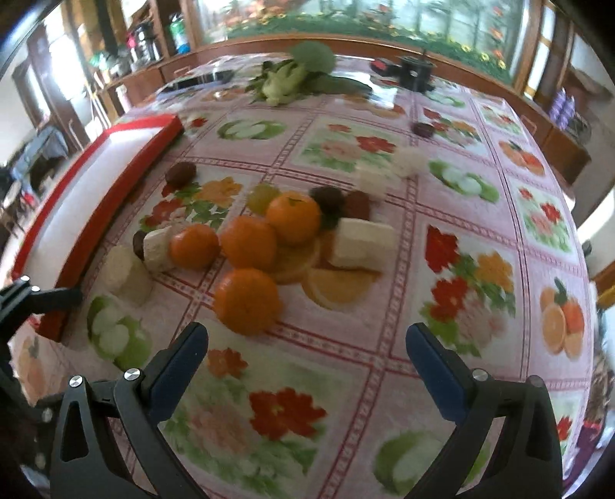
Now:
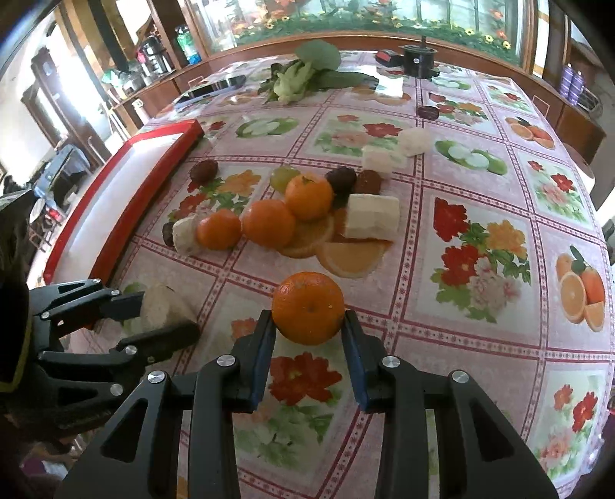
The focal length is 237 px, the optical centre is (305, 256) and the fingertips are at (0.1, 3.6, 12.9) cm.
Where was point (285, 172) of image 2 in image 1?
[269, 186]
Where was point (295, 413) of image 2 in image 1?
[278, 447]
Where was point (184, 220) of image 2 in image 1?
[156, 232]
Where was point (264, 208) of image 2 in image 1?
[245, 225]
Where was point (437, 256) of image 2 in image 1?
[426, 289]
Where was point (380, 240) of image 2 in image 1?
[370, 270]
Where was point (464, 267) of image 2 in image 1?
[453, 301]
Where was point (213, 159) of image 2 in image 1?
[191, 161]
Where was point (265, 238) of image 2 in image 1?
[244, 260]
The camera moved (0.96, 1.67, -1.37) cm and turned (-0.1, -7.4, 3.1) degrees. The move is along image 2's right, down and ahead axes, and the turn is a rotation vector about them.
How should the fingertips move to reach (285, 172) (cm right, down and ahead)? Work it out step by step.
Match in image 1: (269, 186)
Lens distortion: small
With the camera's turn undone = (269, 186) rotated by (0.1, 7.4, -3.1) degrees = (296, 188)
Parallax in y = 188 - 172 = 16 px
Pixels from centre = 188 - 256 = -68 px
Depth = (focal length * move down - pixels from centre * move ahead) / parallax = (237 * 1.67 - (-68) * (-1.37)) / 16 = (395.79 - 93.16) / 16 = 302.63 / 16 = 18.9 cm
Right of the camera: about -1.7 cm
Down from the camera: about -7.0 cm
Offset = (right, down, depth) - fingertips = (-1.7, -7.0, 18.9) - (0.1, 3.6, 12.9) = (-1.8, -10.6, 6.0) cm
If I closed now, would that point be between the fingertips? no
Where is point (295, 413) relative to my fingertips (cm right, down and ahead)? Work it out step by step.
Match in image 1: (278, 447)
Lens distortion: too large to triangulate
Estimated depth: about 11.4 cm
Right of the camera: about -0.6 cm
Down from the camera: about 9.0 cm
Offset = (right, down, depth) - fingertips = (-0.6, 9.0, 11.4) - (0.1, 3.6, 12.9) = (-0.7, 5.4, -1.5) cm
If I closed now, would that point be between the fingertips? no
